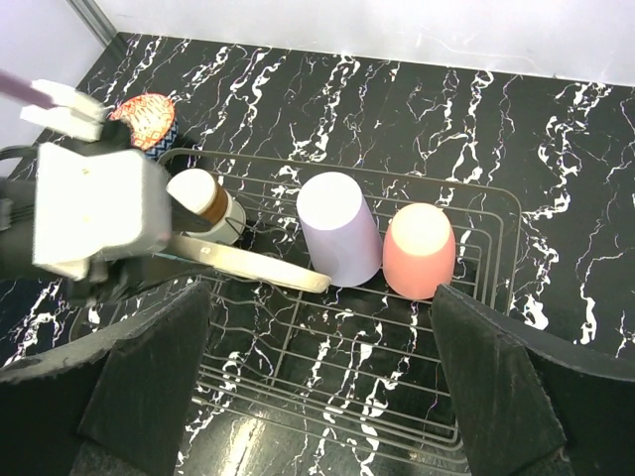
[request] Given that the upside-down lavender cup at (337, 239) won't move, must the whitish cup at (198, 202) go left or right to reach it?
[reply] right
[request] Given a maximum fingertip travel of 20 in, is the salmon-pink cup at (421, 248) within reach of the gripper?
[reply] yes
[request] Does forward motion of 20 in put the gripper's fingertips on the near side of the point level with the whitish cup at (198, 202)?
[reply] no
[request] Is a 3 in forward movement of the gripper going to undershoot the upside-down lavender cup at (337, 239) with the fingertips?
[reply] yes
